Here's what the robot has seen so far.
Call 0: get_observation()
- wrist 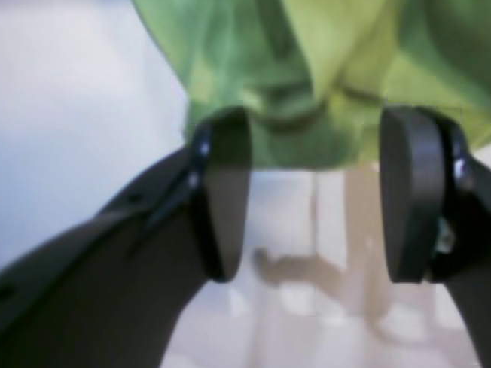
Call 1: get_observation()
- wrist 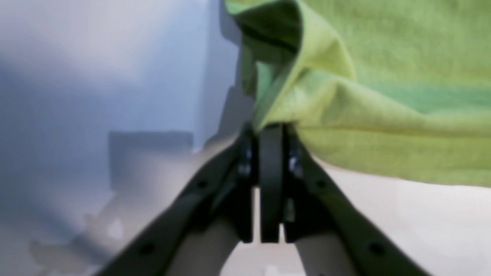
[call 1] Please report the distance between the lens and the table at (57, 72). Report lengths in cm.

14.6 cm

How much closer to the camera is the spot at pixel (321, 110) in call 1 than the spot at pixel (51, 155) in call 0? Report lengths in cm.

5.5 cm

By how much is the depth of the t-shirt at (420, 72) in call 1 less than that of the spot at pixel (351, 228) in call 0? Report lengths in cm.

2.2 cm

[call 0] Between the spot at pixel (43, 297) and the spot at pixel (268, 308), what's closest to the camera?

the spot at pixel (43, 297)

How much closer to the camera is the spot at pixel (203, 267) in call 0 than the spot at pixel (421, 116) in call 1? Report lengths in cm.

2.4 cm

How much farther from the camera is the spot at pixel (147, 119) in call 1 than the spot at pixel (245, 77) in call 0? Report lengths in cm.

2.8 cm

